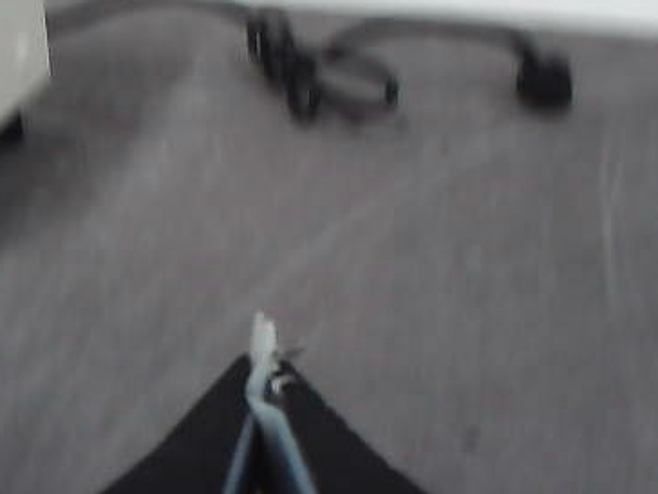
[request] What depth would a depth sensor at the camera report for pixel (333, 274), in m? Digits only.
[reply] 0.371
[request] Estimate the camera's range to pixel (98, 138). Measure in m. Digits only.
[reply] 0.459
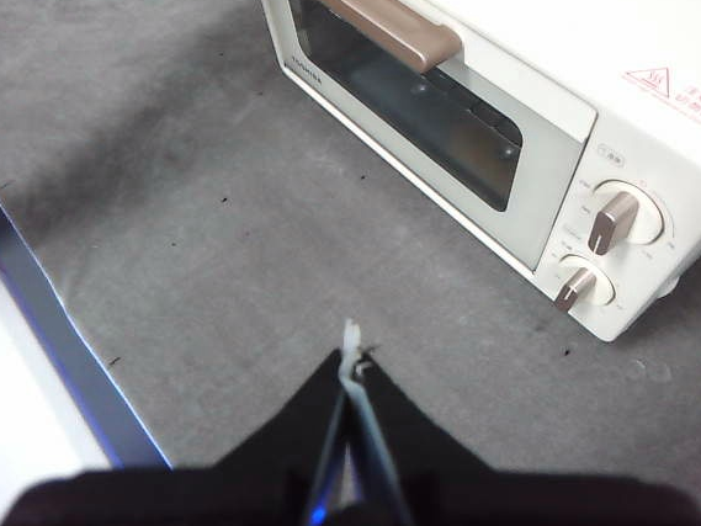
[request] What depth would a depth sensor at the camera report for pixel (83, 430), in m? Digits only.
[reply] 0.400
[request] Estimate the camera's range to pixel (210, 405). Measure in m. Digits only.
[reply] 0.400
